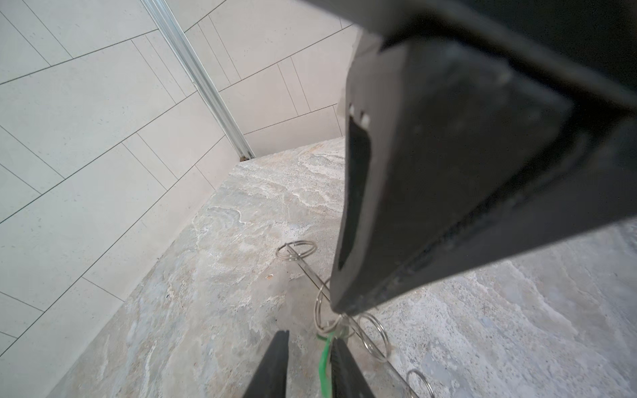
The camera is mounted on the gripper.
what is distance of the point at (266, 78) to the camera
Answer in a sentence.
The estimated depth of the point at (266, 78) from the camera is 0.561 m.

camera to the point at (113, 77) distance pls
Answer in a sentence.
The point at (113, 77) appears at a camera distance of 0.439 m.

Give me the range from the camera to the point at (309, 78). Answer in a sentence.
The point at (309, 78) lies at roughly 0.533 m from the camera.

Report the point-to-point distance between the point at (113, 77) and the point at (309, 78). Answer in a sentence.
The estimated distance from the point at (309, 78) to the point at (113, 77) is 0.396 m.

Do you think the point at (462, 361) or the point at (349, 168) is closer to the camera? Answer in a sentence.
Between the point at (349, 168) and the point at (462, 361), the nearer to the camera turns out to be the point at (349, 168).

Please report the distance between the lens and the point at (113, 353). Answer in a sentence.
The z-distance from the camera to the point at (113, 353) is 0.303 m.

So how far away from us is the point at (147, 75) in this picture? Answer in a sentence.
The depth of the point at (147, 75) is 0.494 m.

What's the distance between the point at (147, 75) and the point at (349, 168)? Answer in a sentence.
The point at (349, 168) lies at a distance from the point at (147, 75) of about 0.619 m.

